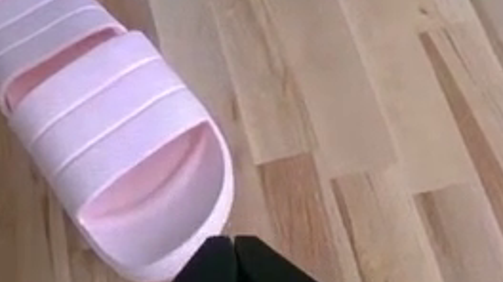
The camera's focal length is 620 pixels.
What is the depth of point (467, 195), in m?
0.39
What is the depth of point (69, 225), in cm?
41.7
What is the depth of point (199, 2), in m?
0.48
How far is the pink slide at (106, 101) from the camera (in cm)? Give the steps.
True size ≈ 9.3 cm
Edges: (31, 156), (164, 61)
Size in the image = √((164 − 31)² + (156 − 61)²) = 163 px
Distance from the camera = focal length × true size / size in the image = 620 × 9.3 / 163 = 35.4 cm
